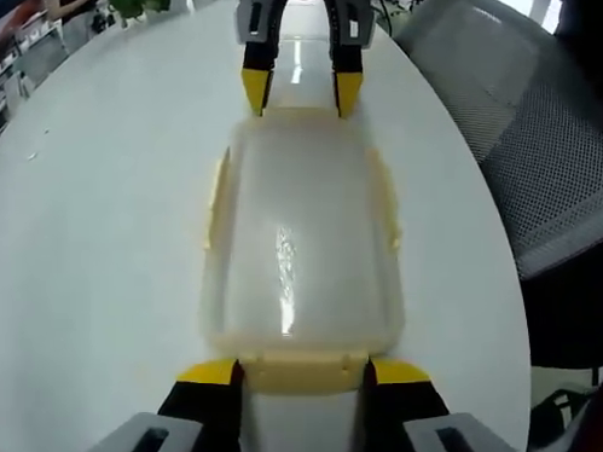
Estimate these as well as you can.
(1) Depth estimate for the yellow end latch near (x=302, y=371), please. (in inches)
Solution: 4 in
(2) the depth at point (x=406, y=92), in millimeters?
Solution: 243 mm
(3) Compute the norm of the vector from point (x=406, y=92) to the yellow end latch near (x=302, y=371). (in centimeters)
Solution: 28 cm
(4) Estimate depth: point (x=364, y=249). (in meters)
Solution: 0.15 m
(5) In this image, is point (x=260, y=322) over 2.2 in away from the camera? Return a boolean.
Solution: true
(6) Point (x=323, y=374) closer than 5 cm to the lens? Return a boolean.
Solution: false
